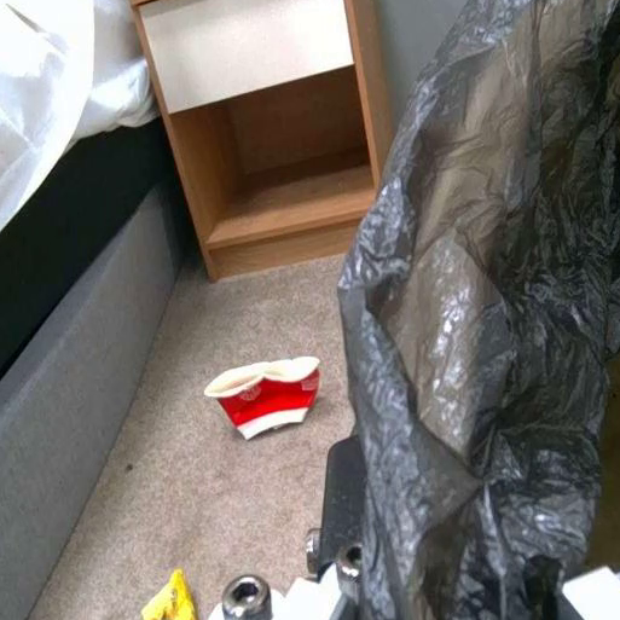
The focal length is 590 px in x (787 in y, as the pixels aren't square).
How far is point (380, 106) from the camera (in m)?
1.12
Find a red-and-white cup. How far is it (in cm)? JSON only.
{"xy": [265, 397], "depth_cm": 84.0}
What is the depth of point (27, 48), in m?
0.71
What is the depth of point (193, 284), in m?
1.14
